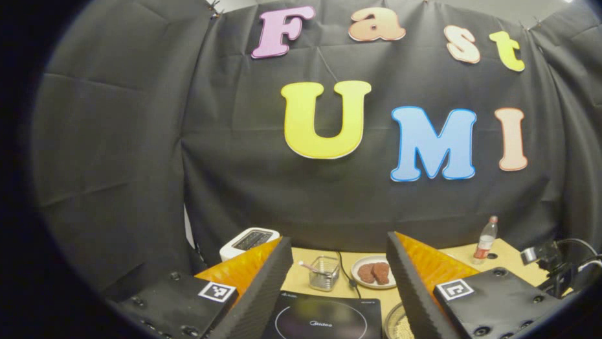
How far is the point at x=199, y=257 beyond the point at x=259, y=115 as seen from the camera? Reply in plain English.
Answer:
129 millimeters.
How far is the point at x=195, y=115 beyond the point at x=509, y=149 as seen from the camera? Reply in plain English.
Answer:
336 millimeters.
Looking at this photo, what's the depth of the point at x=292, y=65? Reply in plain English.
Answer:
Roughly 778 millimeters.
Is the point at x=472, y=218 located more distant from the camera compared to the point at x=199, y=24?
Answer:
no
